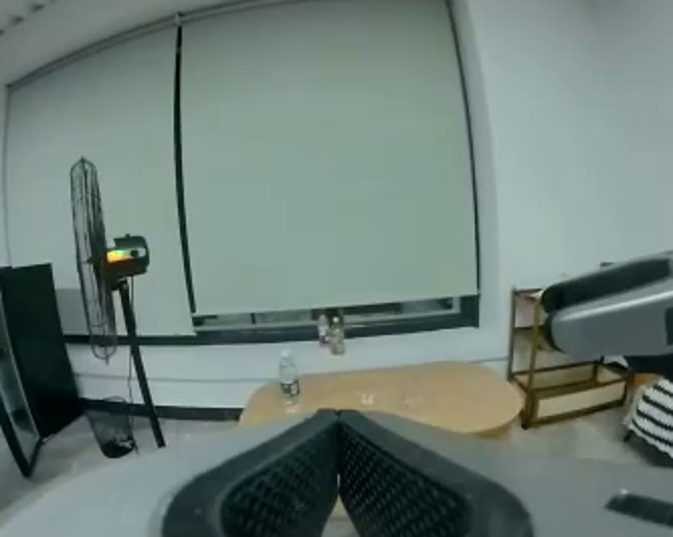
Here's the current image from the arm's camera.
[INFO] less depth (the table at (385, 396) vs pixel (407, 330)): the table at (385, 396)
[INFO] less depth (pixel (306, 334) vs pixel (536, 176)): pixel (536, 176)
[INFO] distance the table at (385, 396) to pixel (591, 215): 160 cm
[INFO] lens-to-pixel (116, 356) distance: 181 cm
